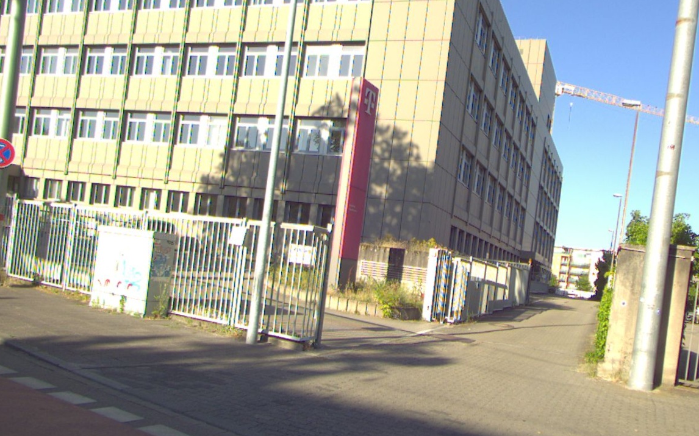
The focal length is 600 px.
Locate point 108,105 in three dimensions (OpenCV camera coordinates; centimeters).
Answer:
(-1739, -776, 4596)

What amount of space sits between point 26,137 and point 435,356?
4709 cm

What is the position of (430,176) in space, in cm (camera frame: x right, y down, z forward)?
(475, -229, 3521)

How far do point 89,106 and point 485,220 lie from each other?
104 feet

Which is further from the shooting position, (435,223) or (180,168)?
(180,168)

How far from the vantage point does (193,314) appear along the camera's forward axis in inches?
437

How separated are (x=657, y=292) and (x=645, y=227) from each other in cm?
300

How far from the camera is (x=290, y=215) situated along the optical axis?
39.8 metres

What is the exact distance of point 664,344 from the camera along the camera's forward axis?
10.1 meters

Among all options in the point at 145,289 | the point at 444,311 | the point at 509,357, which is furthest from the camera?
the point at 444,311

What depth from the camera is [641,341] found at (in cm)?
957

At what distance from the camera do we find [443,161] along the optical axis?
36.8 metres

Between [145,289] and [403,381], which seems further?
[145,289]

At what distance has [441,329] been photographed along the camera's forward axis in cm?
1555

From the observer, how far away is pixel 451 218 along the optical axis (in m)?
39.6

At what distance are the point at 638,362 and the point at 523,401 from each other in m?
3.04

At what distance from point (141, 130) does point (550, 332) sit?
37.6 m

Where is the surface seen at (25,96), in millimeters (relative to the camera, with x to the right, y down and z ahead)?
(-25092, -8985, 49833)

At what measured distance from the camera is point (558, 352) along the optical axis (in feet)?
45.0

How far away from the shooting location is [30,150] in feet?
161

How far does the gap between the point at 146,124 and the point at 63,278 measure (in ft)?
106

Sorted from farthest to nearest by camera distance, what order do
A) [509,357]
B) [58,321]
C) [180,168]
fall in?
[180,168]
[509,357]
[58,321]
